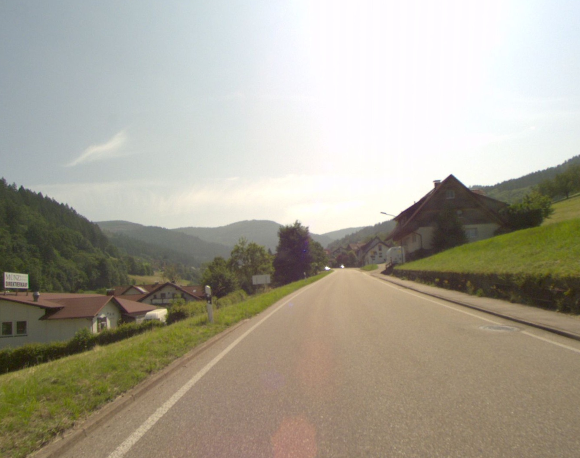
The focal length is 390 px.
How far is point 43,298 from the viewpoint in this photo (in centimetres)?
4270

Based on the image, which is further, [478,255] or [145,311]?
[145,311]

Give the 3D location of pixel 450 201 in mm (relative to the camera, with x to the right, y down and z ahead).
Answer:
(21261, -3446, 51722)

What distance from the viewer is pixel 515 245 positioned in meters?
16.6

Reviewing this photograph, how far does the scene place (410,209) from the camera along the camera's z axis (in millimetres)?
56477

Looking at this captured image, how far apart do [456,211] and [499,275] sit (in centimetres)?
4009

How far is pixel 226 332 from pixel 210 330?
43 cm

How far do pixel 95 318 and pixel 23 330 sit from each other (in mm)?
8353

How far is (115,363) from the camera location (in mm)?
6449

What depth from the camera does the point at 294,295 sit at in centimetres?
2316

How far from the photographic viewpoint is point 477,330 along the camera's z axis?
356 inches

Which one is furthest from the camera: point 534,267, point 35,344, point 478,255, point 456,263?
point 35,344

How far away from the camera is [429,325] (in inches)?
393

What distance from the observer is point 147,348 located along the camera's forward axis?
7482 millimetres

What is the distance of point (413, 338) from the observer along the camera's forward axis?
8.44 m

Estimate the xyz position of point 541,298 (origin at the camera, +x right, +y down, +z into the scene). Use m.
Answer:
(7.21, 1.99, 10.84)

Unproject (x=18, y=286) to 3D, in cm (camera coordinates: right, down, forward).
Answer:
(-2769, 598, 4079)

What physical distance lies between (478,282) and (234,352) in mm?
12011

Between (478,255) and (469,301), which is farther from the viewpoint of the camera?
(478,255)

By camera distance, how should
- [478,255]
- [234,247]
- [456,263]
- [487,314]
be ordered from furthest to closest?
[234,247], [456,263], [478,255], [487,314]

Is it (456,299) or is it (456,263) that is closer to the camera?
(456,299)

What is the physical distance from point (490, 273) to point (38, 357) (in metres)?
31.8

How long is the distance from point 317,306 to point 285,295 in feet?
21.5
